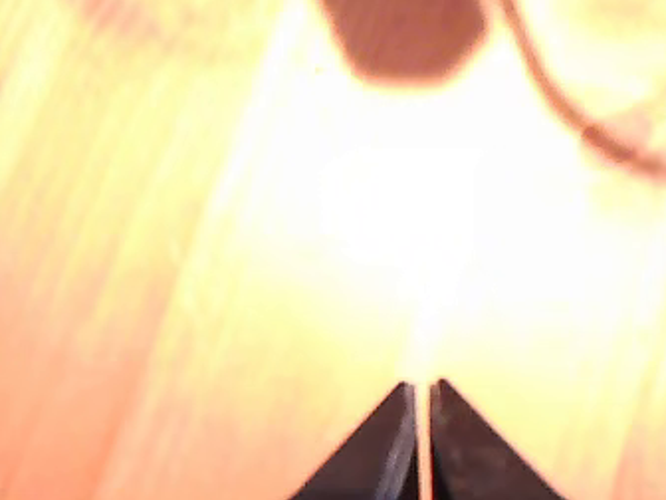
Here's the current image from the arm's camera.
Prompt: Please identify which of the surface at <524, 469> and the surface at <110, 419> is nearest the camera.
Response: The surface at <524, 469>, I think.

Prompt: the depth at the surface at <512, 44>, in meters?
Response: About 0.185 metres from the camera.

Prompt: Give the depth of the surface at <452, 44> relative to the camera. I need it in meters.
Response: Its depth is about 0.185 metres.

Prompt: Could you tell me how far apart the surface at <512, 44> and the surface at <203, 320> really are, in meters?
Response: roughly 0.085 metres

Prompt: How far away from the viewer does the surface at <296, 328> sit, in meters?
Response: Around 0.178 metres.

